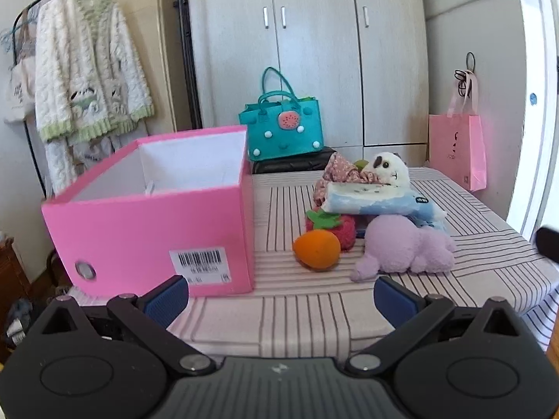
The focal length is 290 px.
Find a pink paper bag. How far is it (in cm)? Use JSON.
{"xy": [456, 135], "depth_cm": 89.2}
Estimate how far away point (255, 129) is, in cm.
103.2
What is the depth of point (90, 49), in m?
0.79
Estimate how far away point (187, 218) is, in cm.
22.5
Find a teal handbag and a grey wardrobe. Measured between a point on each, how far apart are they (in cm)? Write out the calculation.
Teal handbag: at (284, 128), depth ≈ 102.4 cm
Grey wardrobe: at (344, 35), depth ≈ 104.5 cm
Offset across the image ≈ 51.4 cm
Depth offset = 104.5 − 102.4 = 2.1 cm
Straight-line distance = √(offset across the image² + depth offset²) = √(51.4² + 2.1²) = 51.4 cm
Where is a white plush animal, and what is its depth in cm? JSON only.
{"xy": [387, 165], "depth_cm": 38.6}
